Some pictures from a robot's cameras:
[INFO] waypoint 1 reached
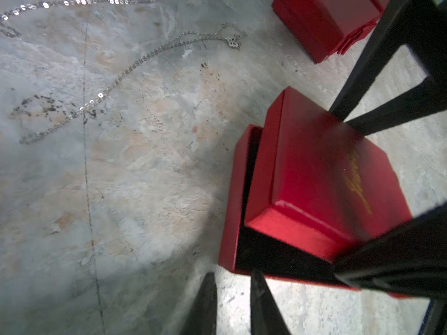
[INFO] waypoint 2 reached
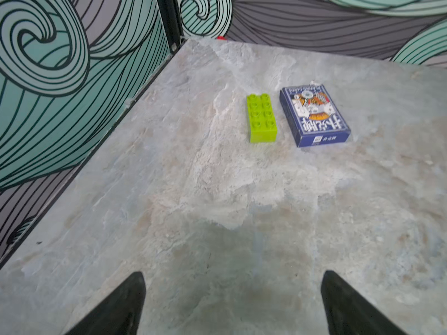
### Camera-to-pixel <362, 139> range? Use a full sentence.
The image puts pixel <362, 139> at a depth of 232 mm.

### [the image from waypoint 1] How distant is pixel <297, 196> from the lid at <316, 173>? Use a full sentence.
The segment joining the lid at <316, 173> and pixel <297, 196> has a length of 19 mm.

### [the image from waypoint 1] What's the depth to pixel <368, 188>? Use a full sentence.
Pixel <368, 188> appears at a camera distance of 99 mm.

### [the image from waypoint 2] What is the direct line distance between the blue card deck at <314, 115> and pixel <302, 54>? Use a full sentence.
Going straight from the blue card deck at <314, 115> to pixel <302, 54> covers 186 mm.

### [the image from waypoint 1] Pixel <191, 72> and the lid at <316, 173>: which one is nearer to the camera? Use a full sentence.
Looking at pixel <191, 72> and the lid at <316, 173>, what sits nearer the lens is the lid at <316, 173>.

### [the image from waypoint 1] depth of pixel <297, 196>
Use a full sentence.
Seen from the camera, pixel <297, 196> lies at a depth of 72 mm.

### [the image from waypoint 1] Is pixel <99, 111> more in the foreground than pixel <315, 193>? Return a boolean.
False

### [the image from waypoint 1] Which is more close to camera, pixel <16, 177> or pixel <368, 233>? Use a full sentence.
In the depth comparison of pixel <16, 177> and pixel <368, 233>, the closer one is pixel <368, 233>.

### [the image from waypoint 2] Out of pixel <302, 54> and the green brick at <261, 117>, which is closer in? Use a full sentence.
The nearer to the camera, of pixel <302, 54> and the green brick at <261, 117>, is the green brick at <261, 117>.

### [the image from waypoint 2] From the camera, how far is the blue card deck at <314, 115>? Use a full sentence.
The distance from the camera to the blue card deck at <314, 115> is 235 mm.

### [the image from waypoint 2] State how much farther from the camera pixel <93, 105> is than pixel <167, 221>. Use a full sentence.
The range offset of pixel <93, 105> beyond pixel <167, 221> is 96 mm.

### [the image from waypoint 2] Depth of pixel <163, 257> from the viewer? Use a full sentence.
The scene depth at pixel <163, 257> is 173 mm.

